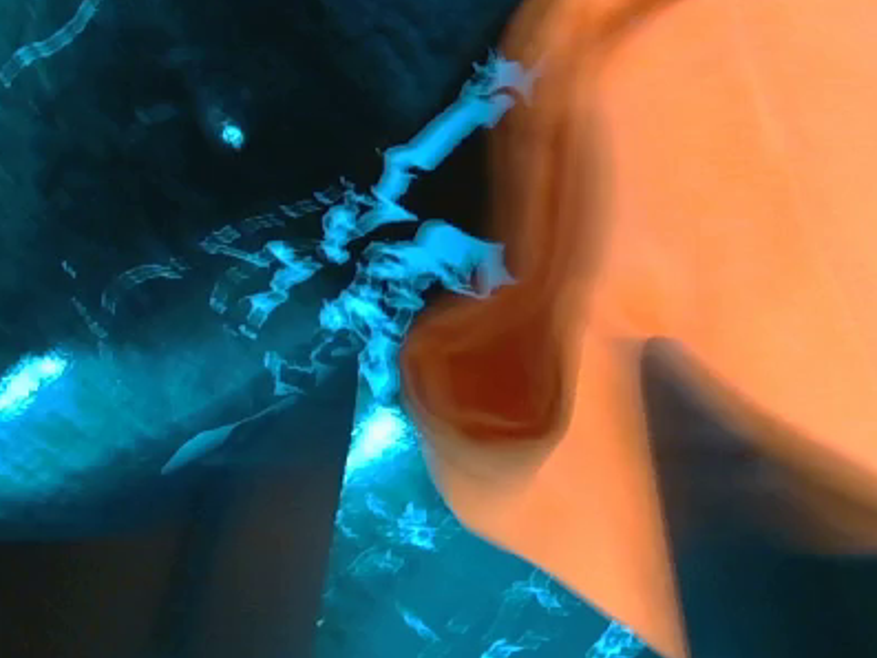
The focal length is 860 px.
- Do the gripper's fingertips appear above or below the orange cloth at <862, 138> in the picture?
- Below.
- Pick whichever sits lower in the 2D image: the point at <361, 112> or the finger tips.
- The finger tips.
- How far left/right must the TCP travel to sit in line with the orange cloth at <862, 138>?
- Right by 9.6 cm.
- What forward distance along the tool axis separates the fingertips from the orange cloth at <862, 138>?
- 9.0 cm.
